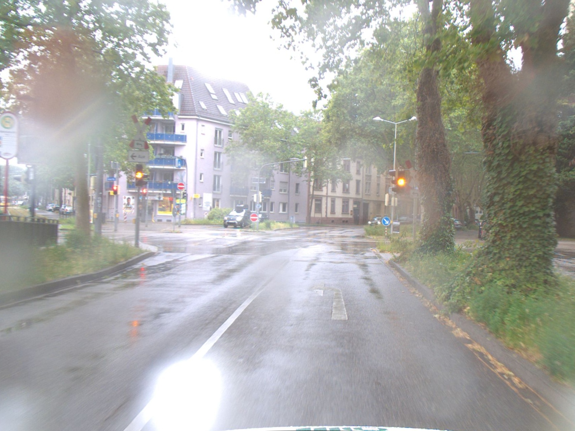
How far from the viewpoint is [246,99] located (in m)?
69.7

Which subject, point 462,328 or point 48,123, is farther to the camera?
point 48,123

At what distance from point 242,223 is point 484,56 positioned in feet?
125

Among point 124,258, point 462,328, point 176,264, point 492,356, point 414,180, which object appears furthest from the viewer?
point 176,264

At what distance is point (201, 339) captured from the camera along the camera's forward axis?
282 inches

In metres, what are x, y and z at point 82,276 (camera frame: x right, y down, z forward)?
(-4.34, 1.23, 12.50)

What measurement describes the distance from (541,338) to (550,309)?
1.61 meters

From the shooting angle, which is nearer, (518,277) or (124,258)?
(518,277)

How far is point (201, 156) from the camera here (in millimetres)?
70249

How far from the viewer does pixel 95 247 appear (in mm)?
16825

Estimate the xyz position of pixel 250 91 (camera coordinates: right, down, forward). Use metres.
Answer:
(-4.44, -14.09, 69.53)

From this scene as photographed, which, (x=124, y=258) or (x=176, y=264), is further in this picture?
(x=176, y=264)

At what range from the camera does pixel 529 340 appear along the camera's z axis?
231 inches

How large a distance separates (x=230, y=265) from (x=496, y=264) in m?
36.8

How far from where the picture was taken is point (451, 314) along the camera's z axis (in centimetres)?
880

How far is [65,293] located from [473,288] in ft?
25.4

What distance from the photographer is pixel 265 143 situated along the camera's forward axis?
217 feet

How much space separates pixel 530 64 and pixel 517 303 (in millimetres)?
3640

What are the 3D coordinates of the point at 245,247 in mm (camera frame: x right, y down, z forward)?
(-3275, 2384, 45167)

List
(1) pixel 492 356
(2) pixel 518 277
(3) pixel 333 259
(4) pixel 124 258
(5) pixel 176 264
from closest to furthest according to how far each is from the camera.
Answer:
(1) pixel 492 356 < (2) pixel 518 277 < (4) pixel 124 258 < (3) pixel 333 259 < (5) pixel 176 264

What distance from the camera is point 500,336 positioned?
673 centimetres

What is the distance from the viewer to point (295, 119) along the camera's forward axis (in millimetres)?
73022

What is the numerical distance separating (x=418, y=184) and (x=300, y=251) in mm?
5105
